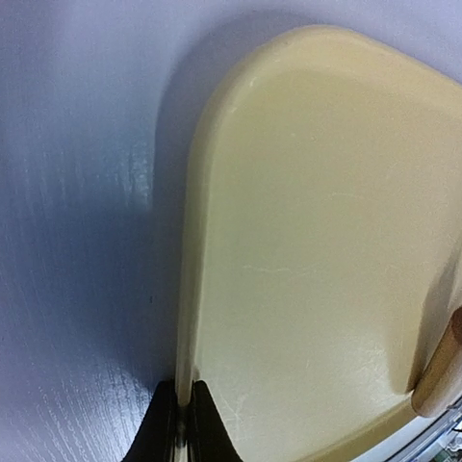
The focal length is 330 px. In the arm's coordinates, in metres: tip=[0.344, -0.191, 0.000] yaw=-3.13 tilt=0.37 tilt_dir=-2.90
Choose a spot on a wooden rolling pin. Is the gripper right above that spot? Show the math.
Wooden rolling pin: at (459, 344)
Where the gripper would land: (183, 385)
Offset right in the picture ≈ 0.156 m
Offset up in the picture ≈ -0.030 m (as if seen from straight overhead; perspective puts the point's pixel above the landing spot)
Picture right, in the arm's axes = (cos(yaw), sin(yaw)) = (cos(-3.13), sin(-3.13)) = (-1.000, -0.012)
Picture up, in the arm's axes = (-sin(yaw), cos(yaw)) = (0.012, -1.000)
Move = offset right × picture right + offset up × picture up = 0.156 × (-1.000, -0.012) + (-0.030) × (0.012, -1.000) = (-0.156, 0.028) m
Goal = tip + move = (0.344, -0.191) + (-0.156, 0.028) = (0.188, -0.163) m
Length of the move = √((-0.156)² + 0.028²) = 0.158 m
Lined up (within 0.02 m)? 0.158 ≥ 0.02, so no
